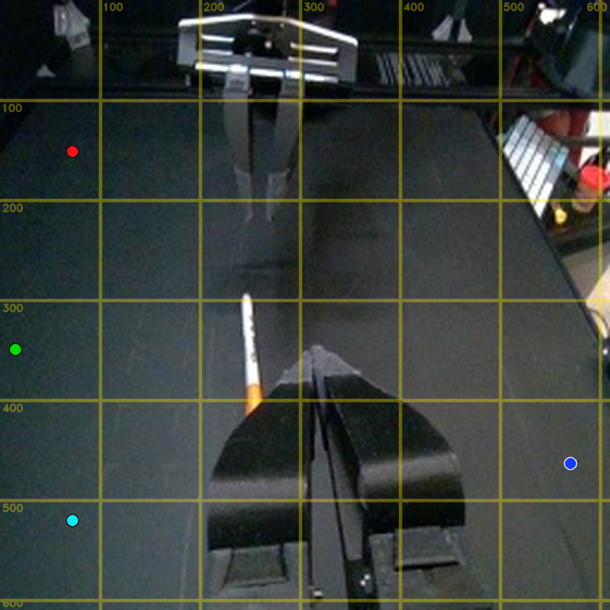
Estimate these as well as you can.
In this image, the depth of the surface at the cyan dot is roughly 290 millimetres.
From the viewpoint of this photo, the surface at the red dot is 529 millimetres away.
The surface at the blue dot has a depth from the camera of 331 millimetres.
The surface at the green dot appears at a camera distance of 366 millimetres.
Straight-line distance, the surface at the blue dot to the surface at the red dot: 664 millimetres.
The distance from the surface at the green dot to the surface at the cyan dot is 161 millimetres.
